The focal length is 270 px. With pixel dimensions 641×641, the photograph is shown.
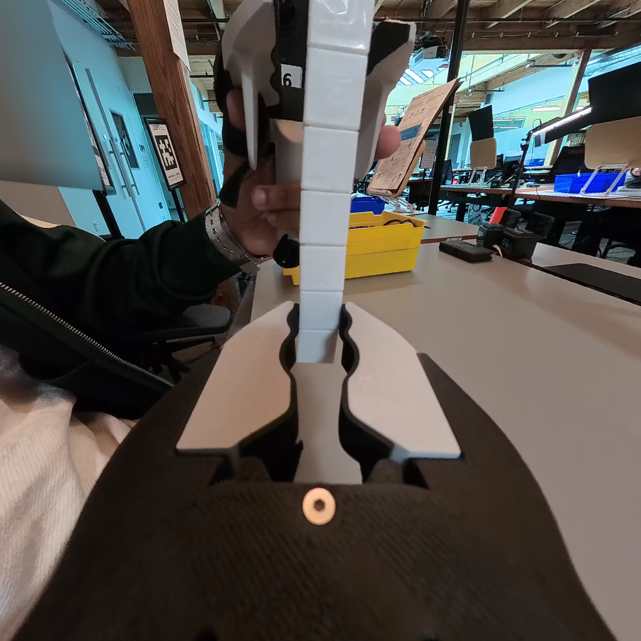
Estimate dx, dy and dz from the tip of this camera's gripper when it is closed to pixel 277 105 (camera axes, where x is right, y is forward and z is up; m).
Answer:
(-0.028, 0.033, 0.136)

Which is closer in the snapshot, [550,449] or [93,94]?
[550,449]

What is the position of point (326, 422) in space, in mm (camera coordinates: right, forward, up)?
(5, 247, -93)

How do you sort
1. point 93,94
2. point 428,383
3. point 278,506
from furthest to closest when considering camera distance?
1. point 93,94
2. point 428,383
3. point 278,506

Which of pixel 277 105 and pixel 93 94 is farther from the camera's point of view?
pixel 93 94

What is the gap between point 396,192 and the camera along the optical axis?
112.9 centimetres

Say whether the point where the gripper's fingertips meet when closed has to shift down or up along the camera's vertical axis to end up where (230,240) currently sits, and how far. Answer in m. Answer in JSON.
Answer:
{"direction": "up", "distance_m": 0.066}

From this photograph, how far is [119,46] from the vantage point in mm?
4168

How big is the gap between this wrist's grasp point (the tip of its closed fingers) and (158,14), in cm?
196.4

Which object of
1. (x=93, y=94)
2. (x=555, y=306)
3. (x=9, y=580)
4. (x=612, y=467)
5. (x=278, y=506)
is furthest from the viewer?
(x=93, y=94)

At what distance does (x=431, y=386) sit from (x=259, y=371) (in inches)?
2.12

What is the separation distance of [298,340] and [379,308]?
32.9cm

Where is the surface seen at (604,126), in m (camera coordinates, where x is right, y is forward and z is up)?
(1.500, 1.419, 1.025)

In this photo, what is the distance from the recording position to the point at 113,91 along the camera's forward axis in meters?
4.073

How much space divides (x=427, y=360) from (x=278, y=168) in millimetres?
175

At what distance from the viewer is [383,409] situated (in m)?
0.074

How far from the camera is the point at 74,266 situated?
0.883ft

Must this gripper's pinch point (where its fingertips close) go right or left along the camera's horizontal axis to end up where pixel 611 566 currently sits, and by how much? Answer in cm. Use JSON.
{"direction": "right", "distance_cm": 16.2}

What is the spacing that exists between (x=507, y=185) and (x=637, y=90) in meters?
1.020

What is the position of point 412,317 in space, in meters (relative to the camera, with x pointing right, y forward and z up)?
(0.139, 0.409, 0.004)

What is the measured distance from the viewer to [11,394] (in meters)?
0.233

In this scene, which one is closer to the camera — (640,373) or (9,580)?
(9,580)

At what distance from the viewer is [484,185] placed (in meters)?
2.455

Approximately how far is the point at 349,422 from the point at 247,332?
0.054 m

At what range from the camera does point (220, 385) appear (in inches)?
3.18

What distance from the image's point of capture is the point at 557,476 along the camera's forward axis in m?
0.193
